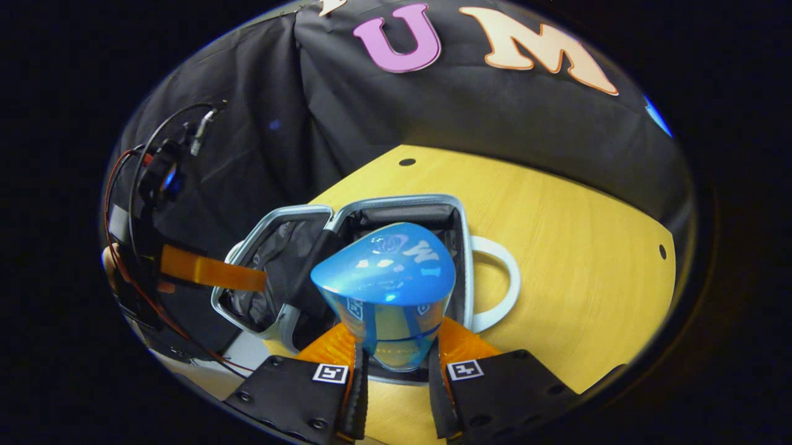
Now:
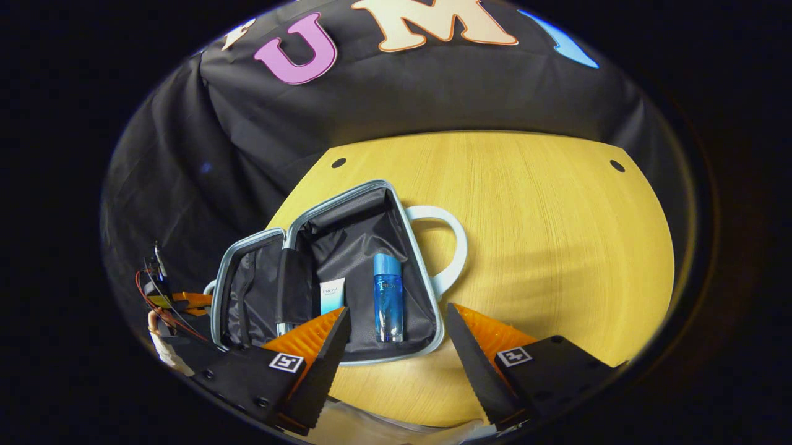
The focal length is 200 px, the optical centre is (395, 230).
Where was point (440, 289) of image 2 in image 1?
[477, 328]
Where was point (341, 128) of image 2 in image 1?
[419, 128]
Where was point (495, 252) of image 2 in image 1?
[534, 308]
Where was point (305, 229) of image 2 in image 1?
[354, 217]
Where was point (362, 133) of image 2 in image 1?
[443, 140]
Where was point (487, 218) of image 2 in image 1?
[540, 269]
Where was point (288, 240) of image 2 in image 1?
[333, 222]
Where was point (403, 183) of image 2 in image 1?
[468, 206]
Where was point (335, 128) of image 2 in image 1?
[414, 126]
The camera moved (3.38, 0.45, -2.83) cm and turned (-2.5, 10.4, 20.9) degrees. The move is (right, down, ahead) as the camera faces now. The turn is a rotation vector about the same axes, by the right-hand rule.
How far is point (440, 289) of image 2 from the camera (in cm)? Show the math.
Match in image 1: (477, 328)
Lens distortion: too large to triangulate
Depth by eye ≈ 22.2 cm
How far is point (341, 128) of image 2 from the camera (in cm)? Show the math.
Match in image 1: (419, 128)
Lens distortion: too large to triangulate
Depth by eye ≈ 60.3 cm
